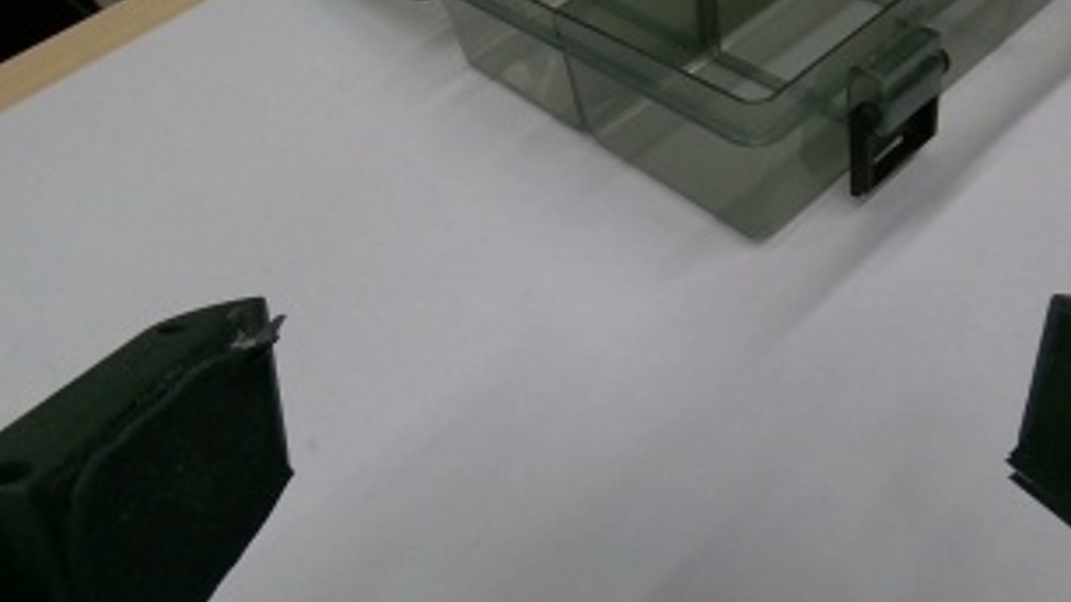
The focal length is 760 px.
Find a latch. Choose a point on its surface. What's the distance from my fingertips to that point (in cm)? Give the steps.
Where the fingertips would meet: at (665, 335), depth ~ 11.2 cm
Latch: at (901, 82), depth ~ 15.9 cm
Ahead = object depth - fingertip depth = 15.9 - 11.2 = 4.7 cm
Right of the fingertips ~ 5.4 cm
Down from the fingertips ~ -5.2 cm
Total distance = sqrt(ahead**2 + right**2 + down**2) = sqrt(4.7**2 + 5.4**2 + (-5.2)**2) = 8.8 cm
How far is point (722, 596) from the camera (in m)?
0.132
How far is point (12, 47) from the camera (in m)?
1.498
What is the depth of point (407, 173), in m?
0.219
